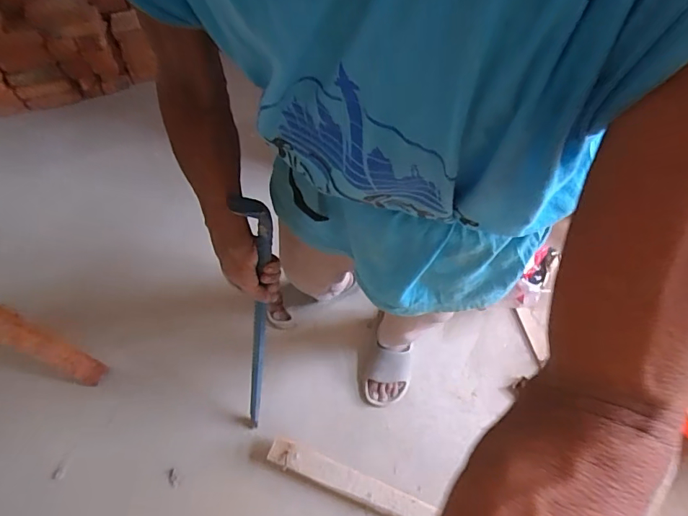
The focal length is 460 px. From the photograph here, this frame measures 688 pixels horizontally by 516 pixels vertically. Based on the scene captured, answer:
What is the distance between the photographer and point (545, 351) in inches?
49.13

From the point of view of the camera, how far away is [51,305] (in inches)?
57.73

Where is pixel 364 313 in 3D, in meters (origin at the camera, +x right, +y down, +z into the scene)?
(0.056, 0.151, 1.268)

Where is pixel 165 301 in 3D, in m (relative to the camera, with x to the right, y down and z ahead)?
(-0.559, 0.137, 1.454)

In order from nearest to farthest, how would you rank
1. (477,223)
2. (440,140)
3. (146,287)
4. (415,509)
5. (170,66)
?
(440,140)
(477,223)
(170,66)
(415,509)
(146,287)

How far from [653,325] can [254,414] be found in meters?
1.018

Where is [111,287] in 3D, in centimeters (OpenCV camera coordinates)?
(-77.1, 9.7, 153.7)

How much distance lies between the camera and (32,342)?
990 mm

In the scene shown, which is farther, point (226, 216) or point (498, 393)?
point (498, 393)

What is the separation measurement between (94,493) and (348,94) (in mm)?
1229

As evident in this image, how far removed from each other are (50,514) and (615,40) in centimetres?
133.5

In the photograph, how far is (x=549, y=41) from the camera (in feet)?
0.582

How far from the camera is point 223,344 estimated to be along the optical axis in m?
1.439

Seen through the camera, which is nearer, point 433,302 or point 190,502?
point 433,302

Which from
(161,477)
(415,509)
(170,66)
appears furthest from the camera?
(161,477)

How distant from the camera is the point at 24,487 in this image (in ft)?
3.460

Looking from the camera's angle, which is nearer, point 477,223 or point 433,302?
point 477,223

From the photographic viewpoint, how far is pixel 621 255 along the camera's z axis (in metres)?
0.196

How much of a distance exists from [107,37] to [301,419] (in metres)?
1.211

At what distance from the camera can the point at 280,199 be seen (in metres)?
0.590

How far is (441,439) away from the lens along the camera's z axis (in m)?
1.155

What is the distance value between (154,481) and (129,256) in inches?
30.51

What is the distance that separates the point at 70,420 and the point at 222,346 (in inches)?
16.99
